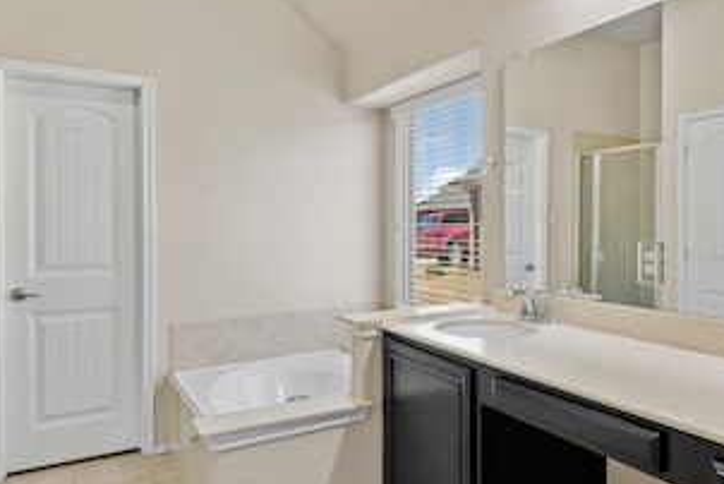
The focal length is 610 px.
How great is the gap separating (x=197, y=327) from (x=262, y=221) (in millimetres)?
691

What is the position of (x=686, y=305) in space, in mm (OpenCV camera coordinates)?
(969, 187, 1695)

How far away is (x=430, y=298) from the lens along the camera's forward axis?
11.7ft

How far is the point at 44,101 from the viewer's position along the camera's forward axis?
3.31 metres

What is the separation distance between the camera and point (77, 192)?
3397mm

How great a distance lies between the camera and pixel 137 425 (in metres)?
3.53

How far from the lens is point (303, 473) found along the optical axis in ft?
7.03

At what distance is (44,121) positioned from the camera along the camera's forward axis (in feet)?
10.9

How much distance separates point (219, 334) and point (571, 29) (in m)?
2.51

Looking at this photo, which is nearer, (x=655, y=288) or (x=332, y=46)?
(x=655, y=288)

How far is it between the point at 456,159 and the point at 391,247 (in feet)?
3.38

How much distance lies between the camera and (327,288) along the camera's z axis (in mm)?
3914

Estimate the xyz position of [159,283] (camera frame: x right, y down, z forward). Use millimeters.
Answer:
(-1047, 214, 3484)

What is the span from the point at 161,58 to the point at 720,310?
9.91ft

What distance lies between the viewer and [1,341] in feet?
10.6

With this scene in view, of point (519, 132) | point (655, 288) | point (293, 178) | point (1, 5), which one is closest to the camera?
point (655, 288)

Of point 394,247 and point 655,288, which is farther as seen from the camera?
point 394,247

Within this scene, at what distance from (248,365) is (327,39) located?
2017 millimetres

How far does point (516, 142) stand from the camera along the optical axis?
2.38 metres

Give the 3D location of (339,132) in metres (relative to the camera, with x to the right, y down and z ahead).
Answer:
(-0.11, -0.70, 3.91)

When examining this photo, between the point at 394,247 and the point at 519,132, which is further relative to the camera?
the point at 394,247

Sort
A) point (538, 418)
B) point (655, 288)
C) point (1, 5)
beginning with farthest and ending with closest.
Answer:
point (1, 5) > point (655, 288) > point (538, 418)

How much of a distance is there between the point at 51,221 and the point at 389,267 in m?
1.88
